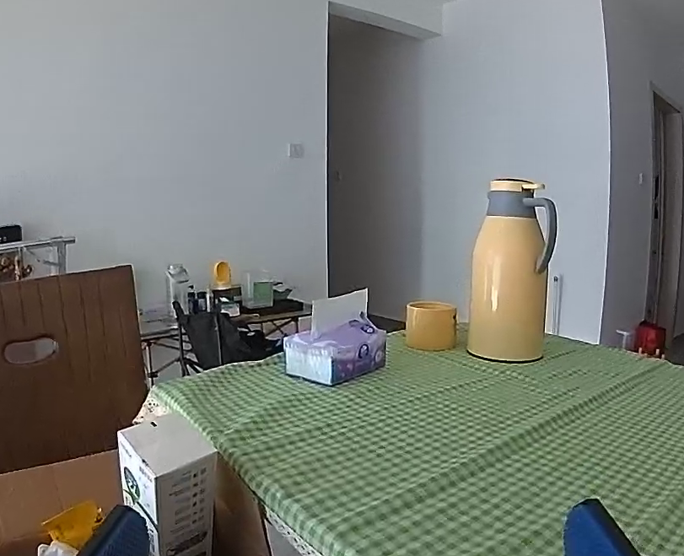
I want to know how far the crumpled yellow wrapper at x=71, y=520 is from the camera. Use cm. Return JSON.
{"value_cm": 43.1}

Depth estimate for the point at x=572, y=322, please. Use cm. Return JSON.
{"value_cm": 313.2}

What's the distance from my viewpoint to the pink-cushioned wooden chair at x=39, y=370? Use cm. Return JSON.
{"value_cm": 72.2}

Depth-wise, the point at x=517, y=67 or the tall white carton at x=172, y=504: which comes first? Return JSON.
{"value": "tall white carton at x=172, y=504"}

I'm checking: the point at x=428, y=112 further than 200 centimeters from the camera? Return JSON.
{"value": true}

